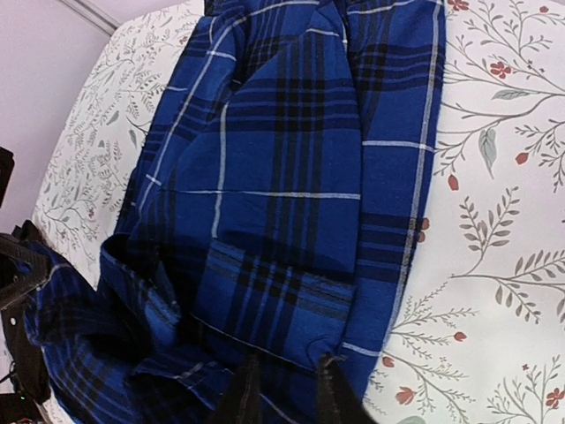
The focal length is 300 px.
Input: In the actual world, the spot at column 492, row 180 is how far from the spot at column 154, row 28?
Output: ~0.486 m
Input: In the actual world, the spot at column 78, row 382 is how far from the spot at column 62, row 185?
Output: ~0.385 m
Input: In the actual world, the spot at column 475, row 125 is how far from the spot at column 495, row 199?
Output: ~0.049 m
Input: Distance of the spot at column 495, row 199 from the lens?
Output: ~0.148 m
Input: The spot at column 475, row 125 closer than 0.39 m to the lens?
Output: yes
